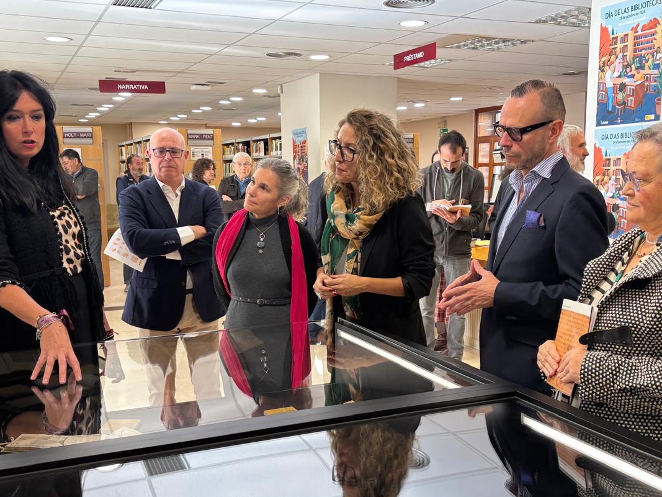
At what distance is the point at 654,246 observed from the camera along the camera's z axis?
1.63 meters

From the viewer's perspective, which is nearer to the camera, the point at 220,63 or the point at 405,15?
the point at 405,15

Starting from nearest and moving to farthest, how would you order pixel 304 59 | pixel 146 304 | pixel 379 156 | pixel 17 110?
pixel 17 110, pixel 379 156, pixel 146 304, pixel 304 59

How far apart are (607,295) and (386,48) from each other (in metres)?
6.38

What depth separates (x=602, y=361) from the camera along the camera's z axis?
1.50 meters

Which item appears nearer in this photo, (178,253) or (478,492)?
(478,492)

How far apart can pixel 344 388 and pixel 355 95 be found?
8.48m

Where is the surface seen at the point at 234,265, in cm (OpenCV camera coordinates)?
(-42, 8, 303)

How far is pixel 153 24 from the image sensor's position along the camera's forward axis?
6.34m

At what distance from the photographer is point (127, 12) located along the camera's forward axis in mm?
5858

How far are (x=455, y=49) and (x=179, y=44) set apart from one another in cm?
294

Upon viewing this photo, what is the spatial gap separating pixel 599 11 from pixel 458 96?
7288 mm

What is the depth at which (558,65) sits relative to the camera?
29.3 feet

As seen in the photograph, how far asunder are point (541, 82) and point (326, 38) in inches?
194

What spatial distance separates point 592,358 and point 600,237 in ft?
2.31

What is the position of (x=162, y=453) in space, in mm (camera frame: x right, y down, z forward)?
(-287, 349, 1176)

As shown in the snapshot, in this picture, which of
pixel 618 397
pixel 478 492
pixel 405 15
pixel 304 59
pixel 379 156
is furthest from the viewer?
pixel 304 59

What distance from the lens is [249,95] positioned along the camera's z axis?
1195 centimetres

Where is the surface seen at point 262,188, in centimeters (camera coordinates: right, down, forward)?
(-30, -26, 306)

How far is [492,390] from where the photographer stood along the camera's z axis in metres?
1.42

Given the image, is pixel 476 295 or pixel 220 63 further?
pixel 220 63

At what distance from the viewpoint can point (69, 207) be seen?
215cm

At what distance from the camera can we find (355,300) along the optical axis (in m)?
2.60
